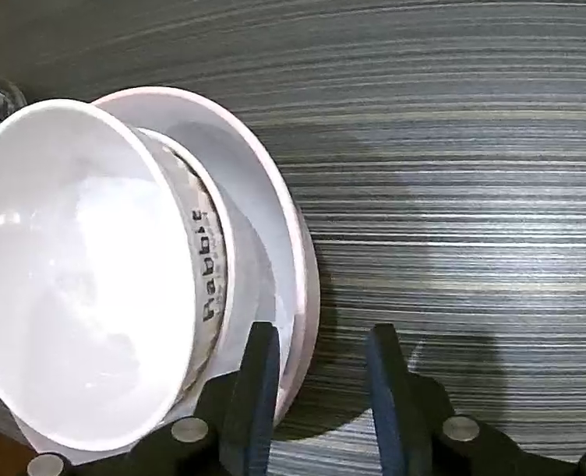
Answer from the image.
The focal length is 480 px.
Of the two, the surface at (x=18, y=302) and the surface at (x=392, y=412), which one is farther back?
the surface at (x=18, y=302)
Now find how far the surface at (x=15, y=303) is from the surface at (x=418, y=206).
170 mm
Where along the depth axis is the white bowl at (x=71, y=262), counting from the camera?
169 mm
